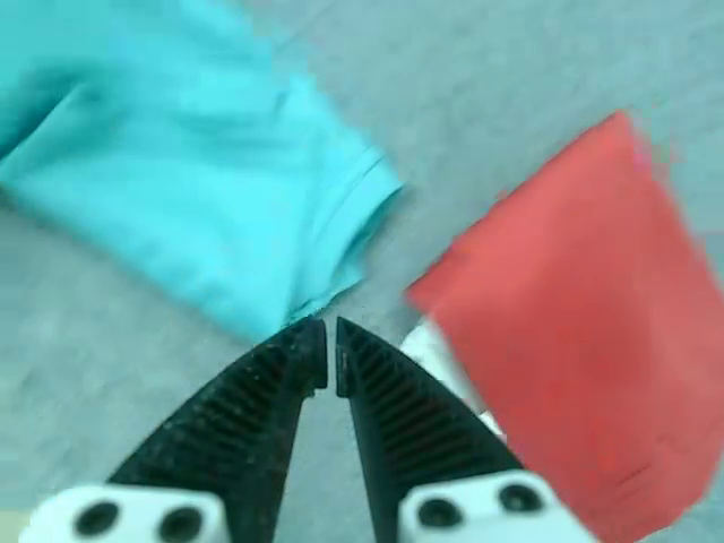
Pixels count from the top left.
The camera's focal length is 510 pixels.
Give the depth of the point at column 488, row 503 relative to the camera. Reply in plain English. The estimated depth of the point at column 488, row 503 from the camera is 7.5 cm.
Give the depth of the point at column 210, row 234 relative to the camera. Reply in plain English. The estimated depth of the point at column 210, row 234 from the camera is 24.1 cm.
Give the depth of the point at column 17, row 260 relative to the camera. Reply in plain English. The estimated depth of the point at column 17, row 260 from the camera is 22.9 cm.
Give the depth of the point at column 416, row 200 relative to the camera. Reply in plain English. The estimated depth of the point at column 416, row 200 from the camera is 26.1 cm.
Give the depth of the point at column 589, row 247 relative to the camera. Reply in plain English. The estimated depth of the point at column 589, row 247 from the camera is 24.9 cm.
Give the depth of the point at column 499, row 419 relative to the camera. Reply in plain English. The estimated depth of the point at column 499, row 419 from the camera is 23.6 cm.
